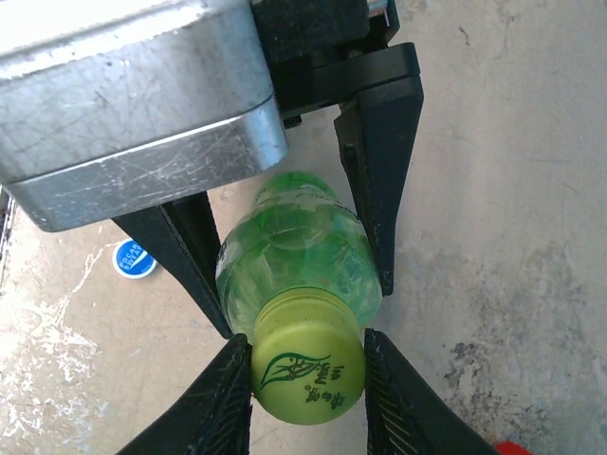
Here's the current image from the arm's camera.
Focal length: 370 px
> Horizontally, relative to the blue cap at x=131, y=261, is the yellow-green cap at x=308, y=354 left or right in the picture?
right
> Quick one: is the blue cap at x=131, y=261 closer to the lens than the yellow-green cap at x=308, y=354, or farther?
farther
